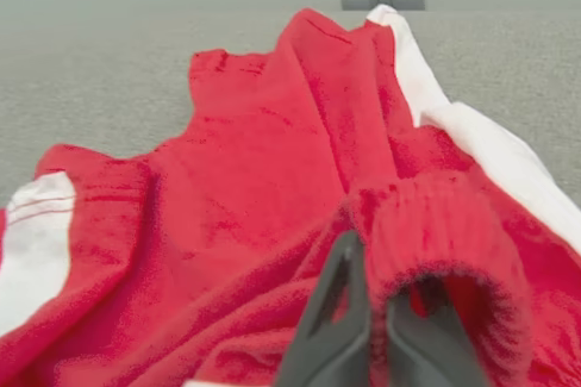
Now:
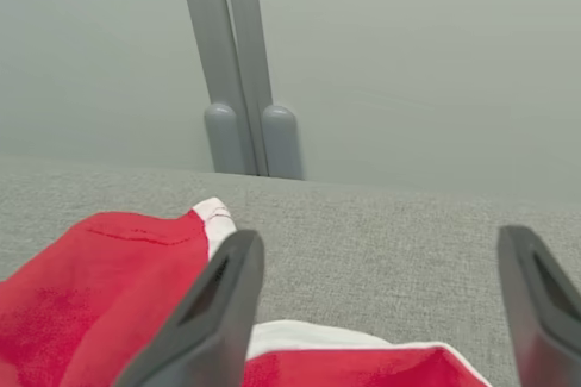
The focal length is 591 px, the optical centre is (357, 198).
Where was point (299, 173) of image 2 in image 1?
hidden
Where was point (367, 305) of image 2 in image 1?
[520, 64]
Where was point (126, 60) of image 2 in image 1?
out of view
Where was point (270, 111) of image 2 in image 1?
out of view
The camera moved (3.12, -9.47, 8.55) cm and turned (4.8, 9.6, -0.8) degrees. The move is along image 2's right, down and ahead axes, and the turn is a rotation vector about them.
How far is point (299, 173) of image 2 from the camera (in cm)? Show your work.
Same point in image 1: hidden, so can't triangulate
Estimated depth ≈ 70.8 cm
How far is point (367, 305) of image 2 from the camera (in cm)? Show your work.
Same point in image 1: (520, 64)
Lens distortion: small
With the camera's turn undone = (520, 64) rotated by (-4.8, -9.6, 0.8) degrees = (417, 120)
Parallax in y = 120 - 305 = -185 px
Pixels from centre = 120 - 198 = -78 px
Depth = (focal length * move down - pixels from centre * move ahead) / parallax = (591 * (-9.47) - (-78) * 8.55) / (-185) = (-5596.77 - (-666.9)) / (-185) = -4929.87 / (-185) = 26.6 cm
